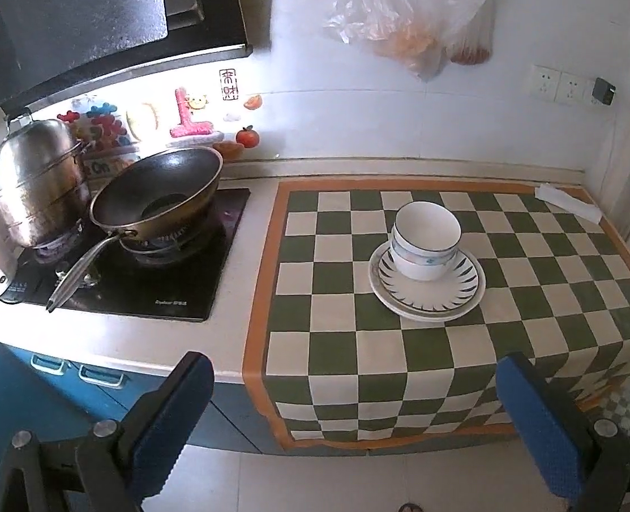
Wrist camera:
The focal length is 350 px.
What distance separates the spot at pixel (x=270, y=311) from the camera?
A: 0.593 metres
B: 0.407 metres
A: 0.593 metres
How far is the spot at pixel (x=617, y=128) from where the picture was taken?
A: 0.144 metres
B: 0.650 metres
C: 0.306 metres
B: 0.650 metres
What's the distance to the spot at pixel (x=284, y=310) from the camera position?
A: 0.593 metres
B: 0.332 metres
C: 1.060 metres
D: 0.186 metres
A: 0.593 metres
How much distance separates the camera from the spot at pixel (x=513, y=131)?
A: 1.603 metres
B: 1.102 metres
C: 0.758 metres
C: 0.758 metres
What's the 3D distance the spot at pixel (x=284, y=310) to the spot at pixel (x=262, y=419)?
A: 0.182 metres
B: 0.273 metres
B: 0.273 metres
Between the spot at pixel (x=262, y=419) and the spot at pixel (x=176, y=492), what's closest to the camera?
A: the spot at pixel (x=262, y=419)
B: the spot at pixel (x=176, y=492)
A: the spot at pixel (x=262, y=419)
